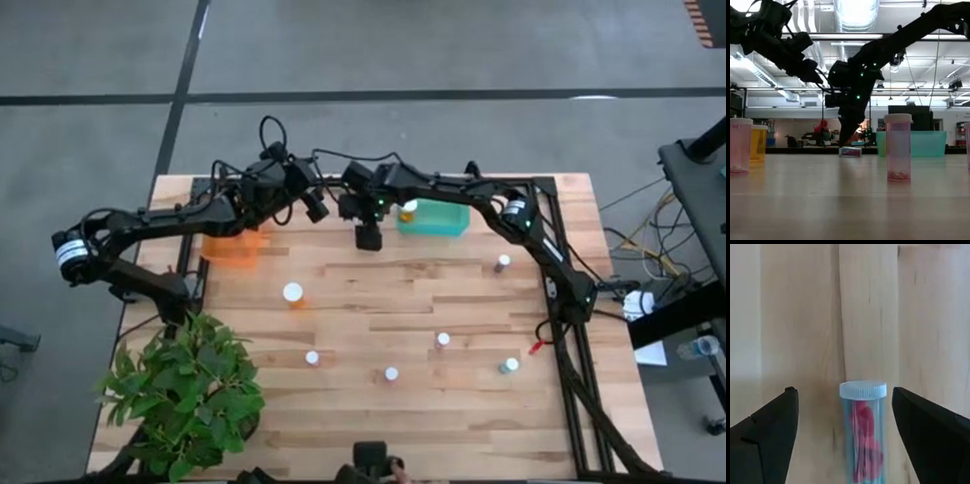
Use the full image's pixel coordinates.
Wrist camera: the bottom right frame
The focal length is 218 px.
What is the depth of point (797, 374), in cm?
13.0
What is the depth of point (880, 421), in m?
0.128
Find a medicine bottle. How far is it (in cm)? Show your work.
Pixel: (863, 434)
Endpoints: (845, 431), (885, 431)
Size in the image = 885 - 845 = 40 px
True size ≈ 2.4 cm
Distance = focal length * true size / size in the image = 218 * 2.4 / 40 = 13.1 cm
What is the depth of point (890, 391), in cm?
13.5
